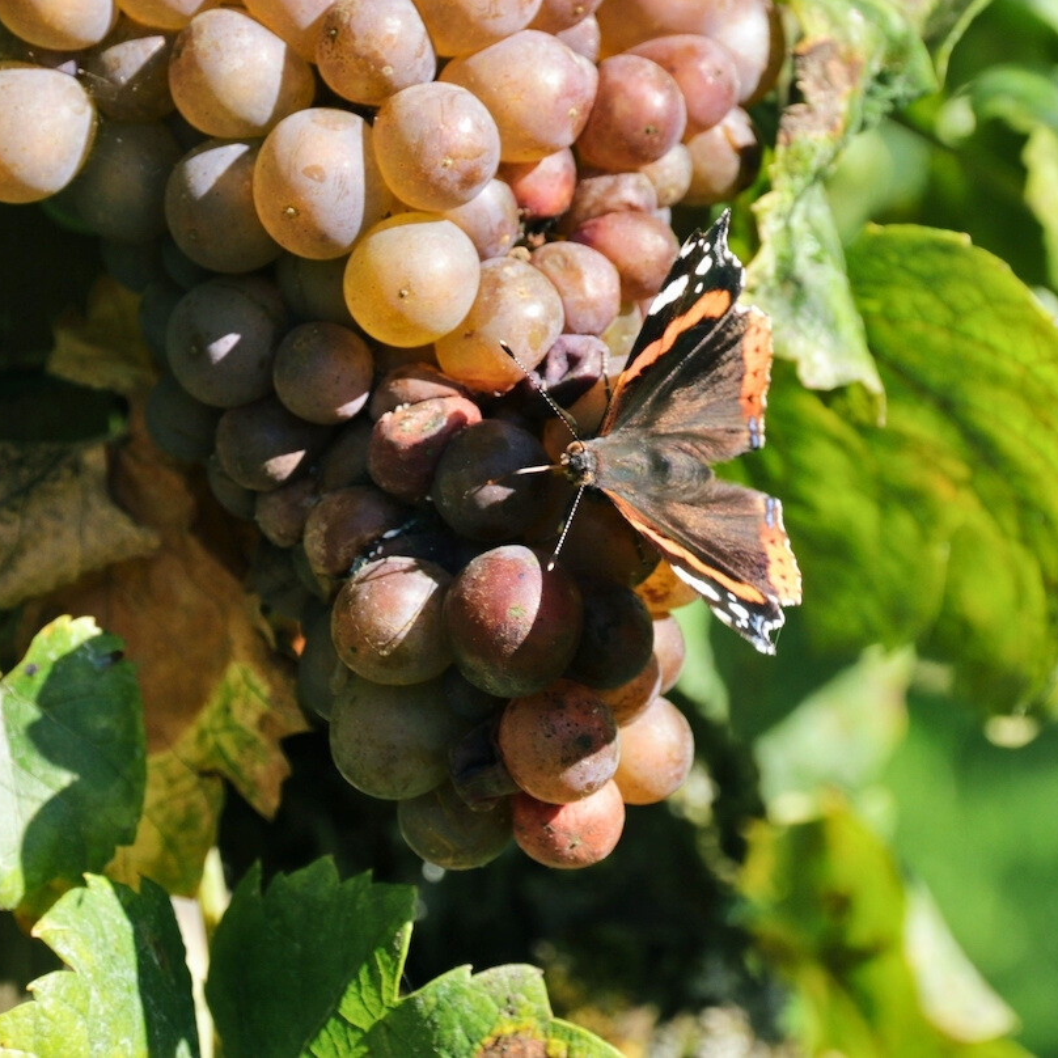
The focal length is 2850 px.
### How far into the scene is the pink grape at (529, 91), counting from the camera? Use cm. Digits only.
31.5

### How far into the scene is the surface at (56, 834), counting from the camera? Use cm. Digits only.
32.8

### How far into the scene is the surface at (498, 542), counting from the camera? Use cm. Digits only.
30.5

